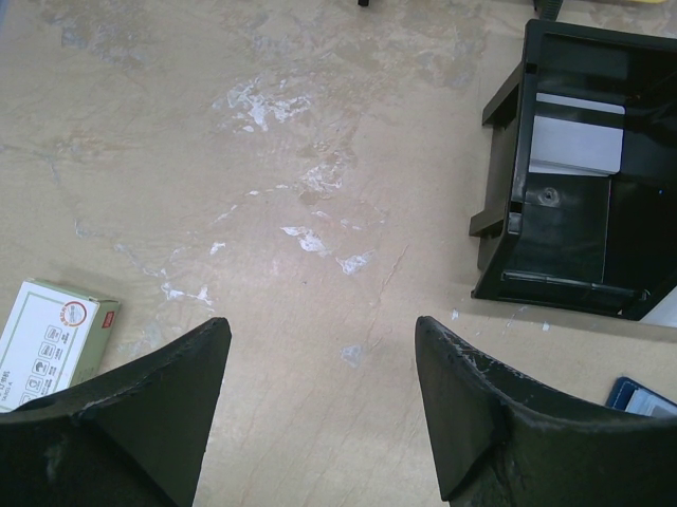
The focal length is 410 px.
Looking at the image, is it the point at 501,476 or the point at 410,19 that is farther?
the point at 410,19

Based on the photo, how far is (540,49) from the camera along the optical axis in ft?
0.834

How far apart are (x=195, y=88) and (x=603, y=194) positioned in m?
0.339

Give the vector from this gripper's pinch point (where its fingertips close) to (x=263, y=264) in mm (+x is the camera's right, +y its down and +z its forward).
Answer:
(-54, -19, 171)

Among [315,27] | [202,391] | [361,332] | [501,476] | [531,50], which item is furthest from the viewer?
[315,27]

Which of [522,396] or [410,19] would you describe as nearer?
[522,396]

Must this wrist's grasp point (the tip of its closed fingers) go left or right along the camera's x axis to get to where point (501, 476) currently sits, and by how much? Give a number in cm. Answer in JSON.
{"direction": "right", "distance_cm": 3.6}

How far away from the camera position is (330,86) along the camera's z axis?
33.2 centimetres

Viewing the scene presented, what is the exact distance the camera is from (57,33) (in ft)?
1.101

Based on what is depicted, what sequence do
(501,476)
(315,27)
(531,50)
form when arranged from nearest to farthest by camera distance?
(501,476)
(531,50)
(315,27)

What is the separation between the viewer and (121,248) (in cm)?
32.0

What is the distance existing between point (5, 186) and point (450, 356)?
1.240 ft

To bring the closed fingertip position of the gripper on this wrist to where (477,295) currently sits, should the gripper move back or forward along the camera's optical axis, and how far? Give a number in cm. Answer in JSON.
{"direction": "forward", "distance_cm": 13.6}

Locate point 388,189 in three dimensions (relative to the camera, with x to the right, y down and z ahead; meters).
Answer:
(0.035, -0.053, 0.325)

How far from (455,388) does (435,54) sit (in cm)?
31.3

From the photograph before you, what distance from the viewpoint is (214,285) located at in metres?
0.318

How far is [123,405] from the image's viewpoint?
74mm

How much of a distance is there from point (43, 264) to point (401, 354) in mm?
287

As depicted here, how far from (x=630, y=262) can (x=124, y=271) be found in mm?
378

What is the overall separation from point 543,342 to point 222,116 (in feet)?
1.014

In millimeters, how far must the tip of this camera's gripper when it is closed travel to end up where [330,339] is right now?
171

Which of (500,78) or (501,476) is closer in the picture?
(501,476)

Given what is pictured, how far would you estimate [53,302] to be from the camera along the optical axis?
281mm

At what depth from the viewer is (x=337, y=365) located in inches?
12.32

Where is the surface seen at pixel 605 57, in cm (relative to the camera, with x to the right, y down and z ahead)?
(17.6, -13.5, 27.4)

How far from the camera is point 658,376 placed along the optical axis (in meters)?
0.314

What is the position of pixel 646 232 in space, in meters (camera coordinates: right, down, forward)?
(0.208, -0.017, 0.279)
